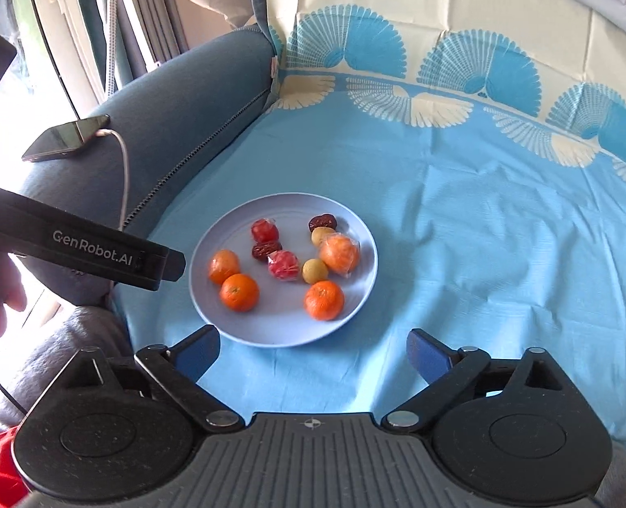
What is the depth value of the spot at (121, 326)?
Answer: It's 29.8 cm away.
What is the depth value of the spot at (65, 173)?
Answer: It's 26.7 cm away.
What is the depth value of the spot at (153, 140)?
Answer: It's 36.4 cm away.
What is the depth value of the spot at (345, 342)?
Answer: It's 27.4 cm away.
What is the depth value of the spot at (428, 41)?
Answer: It's 47.3 cm away.
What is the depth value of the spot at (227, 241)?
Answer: It's 34.7 cm away.
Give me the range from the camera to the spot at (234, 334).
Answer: Depth: 27.3 cm.
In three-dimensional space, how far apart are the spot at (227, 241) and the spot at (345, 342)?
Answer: Best guess: 17.6 cm.
